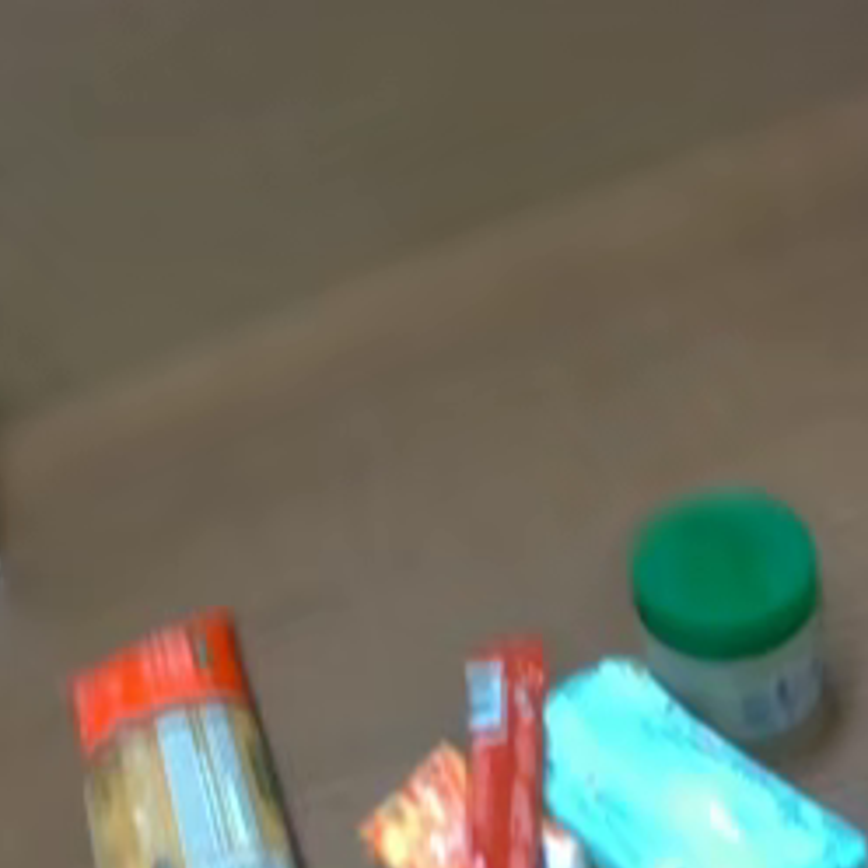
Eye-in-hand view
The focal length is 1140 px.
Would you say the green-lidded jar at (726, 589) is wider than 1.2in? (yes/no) Yes.
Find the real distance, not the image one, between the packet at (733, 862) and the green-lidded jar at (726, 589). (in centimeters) 9.6cm.
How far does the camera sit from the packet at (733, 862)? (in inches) 15.6in.
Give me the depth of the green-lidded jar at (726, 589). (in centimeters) 40.1cm.
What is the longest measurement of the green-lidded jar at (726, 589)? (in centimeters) 9.2cm.
